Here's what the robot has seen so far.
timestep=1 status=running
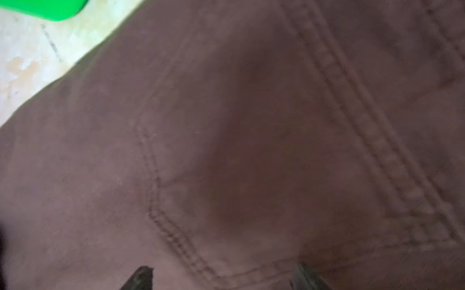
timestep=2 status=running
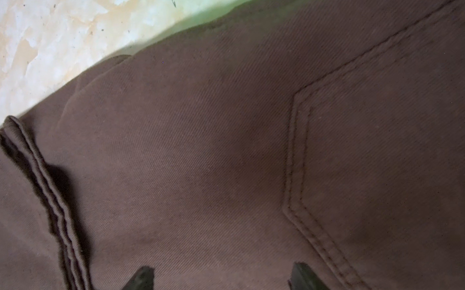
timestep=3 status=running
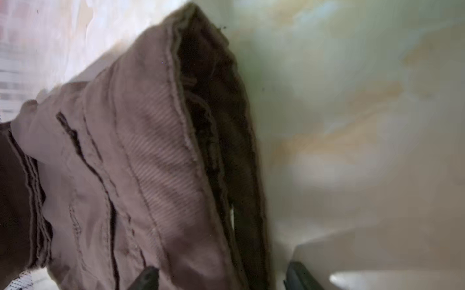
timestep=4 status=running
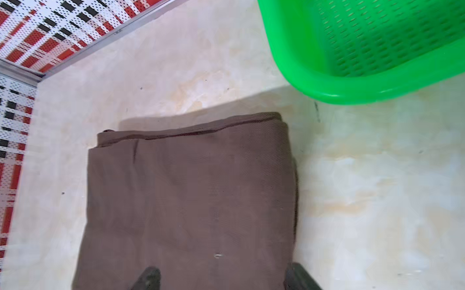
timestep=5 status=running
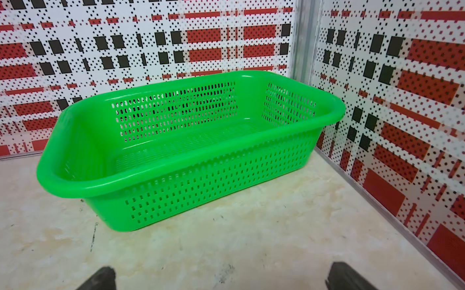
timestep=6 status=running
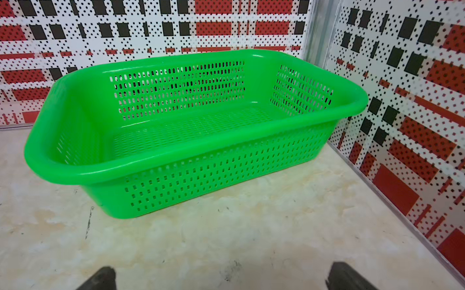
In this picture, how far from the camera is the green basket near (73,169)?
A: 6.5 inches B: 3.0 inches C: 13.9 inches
A

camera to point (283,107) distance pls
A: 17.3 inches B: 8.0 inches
A

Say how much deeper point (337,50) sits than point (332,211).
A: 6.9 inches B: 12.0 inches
A

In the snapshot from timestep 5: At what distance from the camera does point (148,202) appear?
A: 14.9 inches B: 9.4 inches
B

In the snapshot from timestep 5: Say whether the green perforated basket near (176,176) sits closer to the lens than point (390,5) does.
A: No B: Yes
B

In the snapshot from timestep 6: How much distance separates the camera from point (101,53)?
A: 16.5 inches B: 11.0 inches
A

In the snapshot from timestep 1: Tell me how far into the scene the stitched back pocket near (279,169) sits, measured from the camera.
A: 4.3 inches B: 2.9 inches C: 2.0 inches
A

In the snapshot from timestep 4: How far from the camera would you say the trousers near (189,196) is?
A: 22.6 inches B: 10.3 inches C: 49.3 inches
B

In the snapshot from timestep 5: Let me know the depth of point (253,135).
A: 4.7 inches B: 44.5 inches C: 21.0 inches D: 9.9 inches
D

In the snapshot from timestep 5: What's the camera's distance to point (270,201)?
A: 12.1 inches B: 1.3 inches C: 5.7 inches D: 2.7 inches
A

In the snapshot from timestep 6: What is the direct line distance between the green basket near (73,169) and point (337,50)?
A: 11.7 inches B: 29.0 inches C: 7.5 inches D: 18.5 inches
D

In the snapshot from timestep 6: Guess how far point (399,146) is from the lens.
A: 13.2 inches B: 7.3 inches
A

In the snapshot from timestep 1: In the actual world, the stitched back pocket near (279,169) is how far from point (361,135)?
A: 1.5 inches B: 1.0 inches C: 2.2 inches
A

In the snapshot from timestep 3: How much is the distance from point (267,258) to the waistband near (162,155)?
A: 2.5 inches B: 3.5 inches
A

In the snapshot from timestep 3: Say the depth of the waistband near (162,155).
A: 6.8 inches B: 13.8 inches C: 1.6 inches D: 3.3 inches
D

